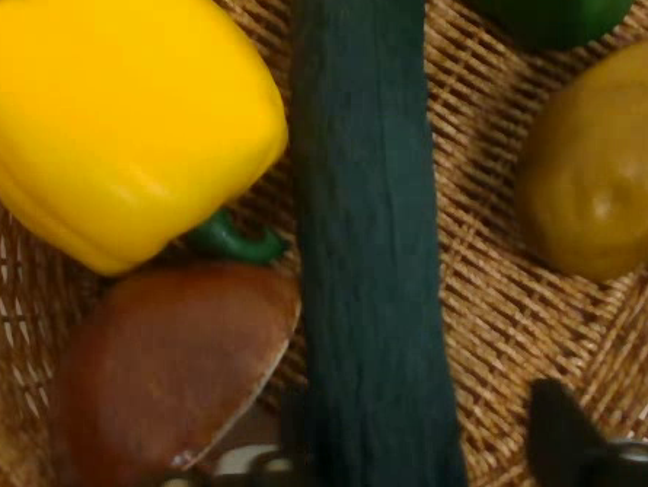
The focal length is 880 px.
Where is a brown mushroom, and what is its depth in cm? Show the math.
Location: (163, 384)
Endpoints: (69, 483), (247, 265)
Span in pixels = √((247 - 69)² + (483 - 265)²) = 281 px
Real span ≈ 7.0 cm
Depth = focal length × real span / span in pixels = 880 × 7.0 / 281 = 21.9 cm
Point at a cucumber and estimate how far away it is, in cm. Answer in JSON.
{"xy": [373, 252], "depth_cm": 21.9}
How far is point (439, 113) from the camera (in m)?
0.294
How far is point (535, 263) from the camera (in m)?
0.285
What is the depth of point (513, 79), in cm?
29.8
